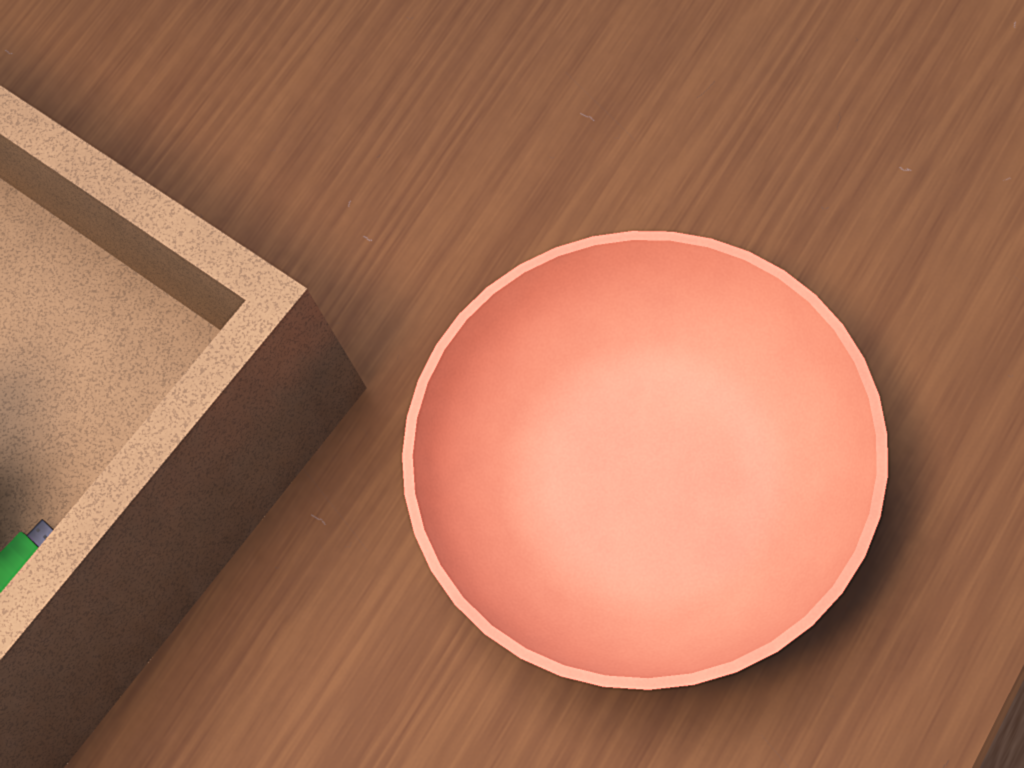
the surface at (22, 29) vs the bowl at (645, 460) nearer = the bowl at (645, 460)
the surface at (158, 468) depth estimate = 37.8 centimetres
the bowl at (645, 460) ↔ the surface at (699, 150) distance = 11.3 centimetres
3D distance between the surface at (184, 192) and the surface at (279, 118) = 4.3 centimetres
line length the surface at (158, 468) to the surface at (717, 598) = 16.3 centimetres
depth to the surface at (279, 118) = 50.4 centimetres
3D dist the surface at (893, 680) to the surface at (22, 29) = 38.7 centimetres
excess range of the surface at (184, 192) relative to the surface at (717, 598) = 8.4 centimetres
